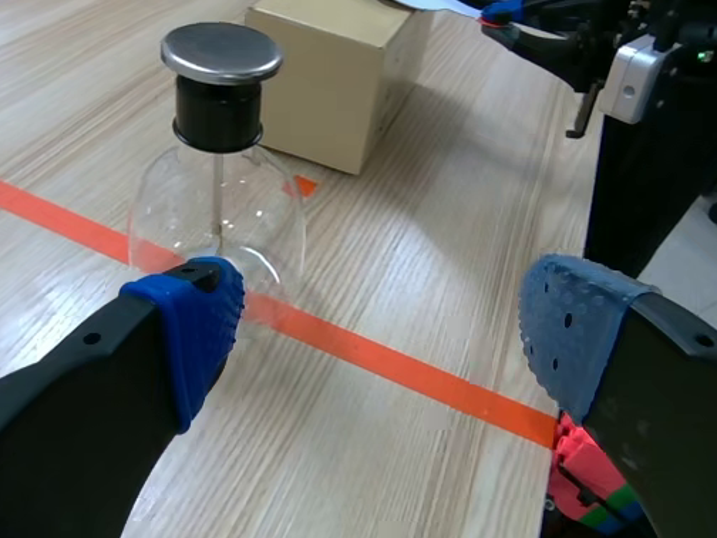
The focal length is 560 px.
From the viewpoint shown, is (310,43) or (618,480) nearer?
(618,480)

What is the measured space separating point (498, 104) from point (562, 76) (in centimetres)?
13.5

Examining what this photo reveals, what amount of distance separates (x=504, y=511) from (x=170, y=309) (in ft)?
0.753

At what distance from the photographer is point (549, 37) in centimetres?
39.6

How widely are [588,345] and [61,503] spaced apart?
0.093 metres

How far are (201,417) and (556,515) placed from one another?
20.1cm

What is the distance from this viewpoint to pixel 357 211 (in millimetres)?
403

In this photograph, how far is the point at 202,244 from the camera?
25.8 cm

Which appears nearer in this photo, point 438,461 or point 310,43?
point 438,461

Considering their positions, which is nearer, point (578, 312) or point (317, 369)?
point (578, 312)

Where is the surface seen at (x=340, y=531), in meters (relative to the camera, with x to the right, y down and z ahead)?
(-0.008, 0.119, 0.253)

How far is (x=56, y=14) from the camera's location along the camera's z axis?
0.529 metres

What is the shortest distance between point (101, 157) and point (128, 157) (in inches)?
0.74

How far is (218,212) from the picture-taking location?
10.07 inches

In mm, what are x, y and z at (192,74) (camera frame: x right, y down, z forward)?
(-64, -75, 210)

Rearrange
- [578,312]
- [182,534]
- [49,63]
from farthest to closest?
[49,63] → [182,534] → [578,312]

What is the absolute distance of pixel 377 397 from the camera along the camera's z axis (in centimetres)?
30.3

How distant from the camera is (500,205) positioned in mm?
432

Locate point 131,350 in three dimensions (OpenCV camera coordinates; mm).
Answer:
(-37, 14, 91)

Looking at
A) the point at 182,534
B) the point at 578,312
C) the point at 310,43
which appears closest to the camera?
the point at 578,312

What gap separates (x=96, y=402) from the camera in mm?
83

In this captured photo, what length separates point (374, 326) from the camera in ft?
1.098

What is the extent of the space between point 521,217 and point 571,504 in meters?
0.208
